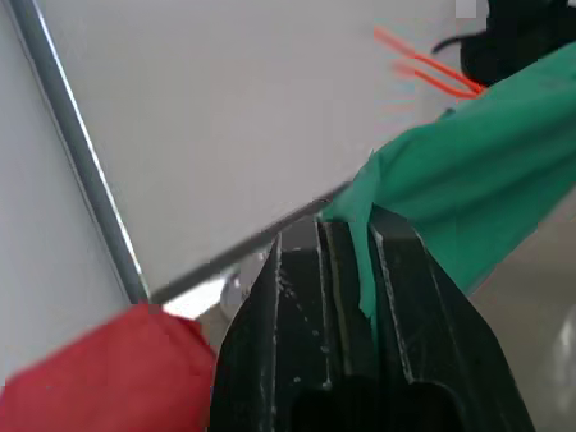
**Check if pixel x=286, y=334 is closer to camera than pixel x=551, y=96. Yes or no?**
Yes.

**the camera and pixel x=114, y=179 more than 1100 millimeters apart? Yes or no?**
No.

**How far away does pixel x=348, y=304 sit from the point where this was shot? Give it in mm. Tell me briefly.**
The camera is 67 millimeters from pixel x=348, y=304.

**What's the depth of pixel x=425, y=312 in this frame? Give it in mm. Tell me briefly.**
Around 64 millimeters.

**How far away does pixel x=40, y=38 sit from the point where this was shot? Give it in mm. Tell me briefly.**
I'd say 663 millimeters.

